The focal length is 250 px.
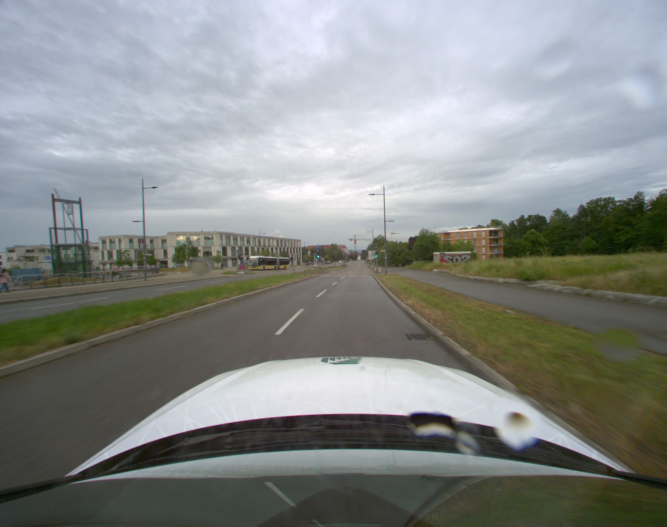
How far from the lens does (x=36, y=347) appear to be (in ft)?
13.6

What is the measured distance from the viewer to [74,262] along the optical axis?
113 feet

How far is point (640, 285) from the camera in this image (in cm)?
720

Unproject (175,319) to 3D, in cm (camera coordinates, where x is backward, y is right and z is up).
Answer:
(-678, -441, -154)

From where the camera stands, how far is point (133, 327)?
5.60m

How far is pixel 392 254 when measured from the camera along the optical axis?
67.3 m

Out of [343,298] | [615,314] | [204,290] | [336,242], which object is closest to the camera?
[615,314]

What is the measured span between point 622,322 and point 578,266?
374 inches

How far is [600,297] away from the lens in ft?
25.2

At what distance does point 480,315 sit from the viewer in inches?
244

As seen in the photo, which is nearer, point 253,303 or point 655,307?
point 655,307

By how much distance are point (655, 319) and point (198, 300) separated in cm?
1227

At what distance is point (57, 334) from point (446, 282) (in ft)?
50.2

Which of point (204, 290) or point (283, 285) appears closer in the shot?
point (204, 290)

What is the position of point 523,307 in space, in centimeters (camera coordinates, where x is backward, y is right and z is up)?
(-673, 499, -122)

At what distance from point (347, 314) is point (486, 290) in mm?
7075

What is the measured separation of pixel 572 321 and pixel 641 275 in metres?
4.64

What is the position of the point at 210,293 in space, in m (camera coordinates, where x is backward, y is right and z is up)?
(-11.49, -5.89, -1.43)

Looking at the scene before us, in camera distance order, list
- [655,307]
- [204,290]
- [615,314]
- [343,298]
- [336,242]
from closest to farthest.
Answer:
[615,314] → [655,307] → [343,298] → [204,290] → [336,242]

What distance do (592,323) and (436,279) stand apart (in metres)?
12.2

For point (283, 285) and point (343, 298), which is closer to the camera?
point (343, 298)

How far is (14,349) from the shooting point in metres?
4.00

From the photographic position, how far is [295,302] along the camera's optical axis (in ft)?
30.7
